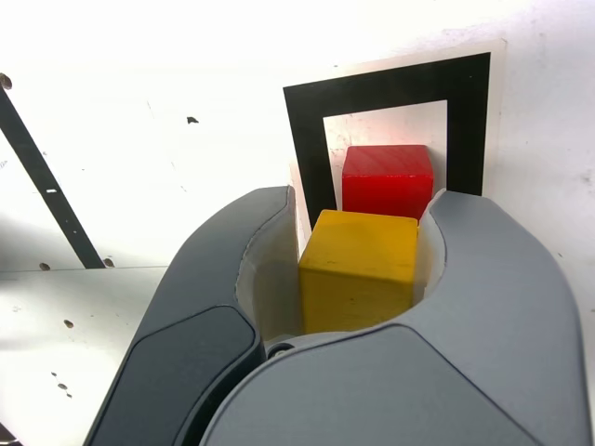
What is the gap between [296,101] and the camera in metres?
0.190

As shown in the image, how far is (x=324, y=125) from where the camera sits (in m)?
0.193

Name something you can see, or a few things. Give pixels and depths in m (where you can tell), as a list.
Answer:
- yellow cube (358, 270)
- red cube (388, 179): 0.162 m

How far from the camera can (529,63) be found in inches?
6.35

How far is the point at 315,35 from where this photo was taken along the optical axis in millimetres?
172

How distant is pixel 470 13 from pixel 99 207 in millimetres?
248

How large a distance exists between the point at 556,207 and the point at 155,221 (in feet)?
0.796

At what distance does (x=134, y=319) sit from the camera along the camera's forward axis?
309 mm

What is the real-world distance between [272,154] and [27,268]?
0.244m

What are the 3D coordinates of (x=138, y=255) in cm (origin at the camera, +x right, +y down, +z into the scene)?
(-11.7, 2.4, 27.0)

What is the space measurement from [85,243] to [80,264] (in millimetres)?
25

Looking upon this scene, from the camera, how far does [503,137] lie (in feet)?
0.588

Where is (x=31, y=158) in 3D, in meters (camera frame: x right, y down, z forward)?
(-0.177, -0.044, 0.242)

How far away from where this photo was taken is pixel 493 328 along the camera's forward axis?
0.203 feet

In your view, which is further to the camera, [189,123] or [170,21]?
[189,123]

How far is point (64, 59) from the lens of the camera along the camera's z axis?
202 mm

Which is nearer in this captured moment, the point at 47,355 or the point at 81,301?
the point at 81,301

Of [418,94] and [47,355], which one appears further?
[47,355]
